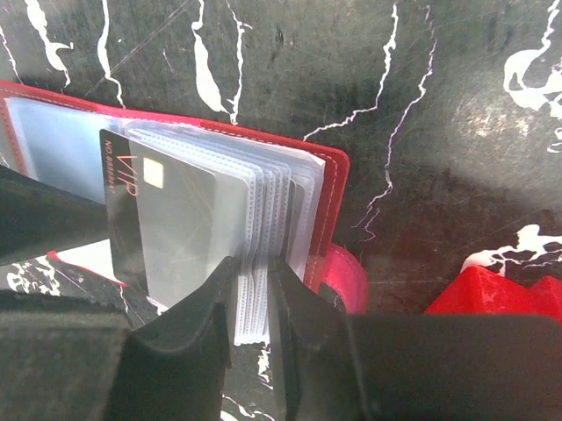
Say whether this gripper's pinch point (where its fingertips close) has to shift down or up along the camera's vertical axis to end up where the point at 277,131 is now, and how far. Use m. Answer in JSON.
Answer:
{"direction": "up", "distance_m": 0.048}

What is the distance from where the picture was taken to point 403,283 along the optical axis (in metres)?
0.159

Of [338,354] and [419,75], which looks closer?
[338,354]

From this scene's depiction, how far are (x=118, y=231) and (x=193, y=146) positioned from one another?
0.061 meters

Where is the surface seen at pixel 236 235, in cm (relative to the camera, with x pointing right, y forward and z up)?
(-1.6, 13.9, -0.9)

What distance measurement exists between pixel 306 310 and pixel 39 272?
0.226m

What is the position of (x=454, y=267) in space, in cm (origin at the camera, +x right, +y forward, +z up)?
(6.6, 14.9, -2.2)

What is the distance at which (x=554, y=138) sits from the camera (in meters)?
0.116

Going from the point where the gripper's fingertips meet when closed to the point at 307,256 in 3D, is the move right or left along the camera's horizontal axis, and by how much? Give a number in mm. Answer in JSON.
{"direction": "right", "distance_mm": 28}

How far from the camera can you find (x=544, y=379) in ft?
0.103

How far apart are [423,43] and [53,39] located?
13.8cm

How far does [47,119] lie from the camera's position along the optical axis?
157mm

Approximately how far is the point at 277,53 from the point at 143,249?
9.9 centimetres

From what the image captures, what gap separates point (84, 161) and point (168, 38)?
0.215 feet

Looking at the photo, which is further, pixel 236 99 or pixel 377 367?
pixel 236 99

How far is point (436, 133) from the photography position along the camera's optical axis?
0.125m

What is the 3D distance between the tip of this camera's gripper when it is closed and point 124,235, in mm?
56

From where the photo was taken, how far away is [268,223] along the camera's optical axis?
0.451 ft

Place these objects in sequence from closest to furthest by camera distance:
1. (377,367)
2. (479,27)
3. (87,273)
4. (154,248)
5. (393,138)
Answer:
(377,367)
(479,27)
(393,138)
(154,248)
(87,273)

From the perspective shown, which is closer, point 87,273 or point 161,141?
point 161,141

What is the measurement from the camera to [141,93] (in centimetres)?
14.8

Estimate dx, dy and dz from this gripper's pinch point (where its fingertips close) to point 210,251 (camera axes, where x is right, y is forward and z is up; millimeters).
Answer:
(-11, 0, 3)

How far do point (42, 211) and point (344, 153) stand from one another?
0.127 m

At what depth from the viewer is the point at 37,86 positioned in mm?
161

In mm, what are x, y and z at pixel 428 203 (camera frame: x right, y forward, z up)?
(52, 138, 3)

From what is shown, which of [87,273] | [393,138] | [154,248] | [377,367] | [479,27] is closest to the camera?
[377,367]

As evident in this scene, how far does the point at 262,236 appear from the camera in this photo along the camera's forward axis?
140mm
